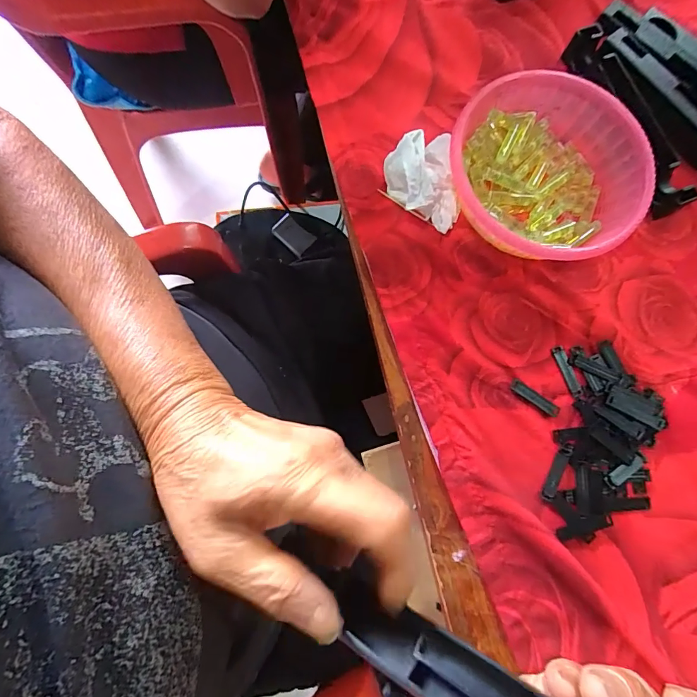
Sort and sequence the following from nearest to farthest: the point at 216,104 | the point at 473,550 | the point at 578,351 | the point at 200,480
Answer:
the point at 200,480, the point at 473,550, the point at 578,351, the point at 216,104

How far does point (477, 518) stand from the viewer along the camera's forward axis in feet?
1.04

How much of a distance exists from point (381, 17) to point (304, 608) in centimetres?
50.9

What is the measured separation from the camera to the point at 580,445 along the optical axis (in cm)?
33.2

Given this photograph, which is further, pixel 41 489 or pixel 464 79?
pixel 464 79

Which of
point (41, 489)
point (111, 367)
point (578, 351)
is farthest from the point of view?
point (578, 351)

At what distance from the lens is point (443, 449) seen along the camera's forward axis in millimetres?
326

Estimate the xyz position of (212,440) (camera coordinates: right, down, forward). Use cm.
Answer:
(-6.4, 4.4, 18.8)

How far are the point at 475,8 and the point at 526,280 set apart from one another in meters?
0.30

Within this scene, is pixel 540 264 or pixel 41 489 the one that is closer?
pixel 41 489

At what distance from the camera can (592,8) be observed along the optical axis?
1.493ft

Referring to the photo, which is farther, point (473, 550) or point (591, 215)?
point (591, 215)

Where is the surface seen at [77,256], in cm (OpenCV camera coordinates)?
(-14.8, -5.0, 21.7)

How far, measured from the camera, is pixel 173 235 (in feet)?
1.19

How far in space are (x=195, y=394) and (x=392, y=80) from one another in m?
0.37

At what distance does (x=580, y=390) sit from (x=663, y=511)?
0.383 ft

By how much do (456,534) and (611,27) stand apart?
1.645ft

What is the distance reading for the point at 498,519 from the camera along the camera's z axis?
32.0cm

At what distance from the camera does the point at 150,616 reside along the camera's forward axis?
0.17 m

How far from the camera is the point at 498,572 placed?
31.4 centimetres

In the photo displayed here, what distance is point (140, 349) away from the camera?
0.681ft

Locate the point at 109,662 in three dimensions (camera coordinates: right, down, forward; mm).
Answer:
(-95, 126, 159)

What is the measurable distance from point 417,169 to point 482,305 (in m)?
0.13
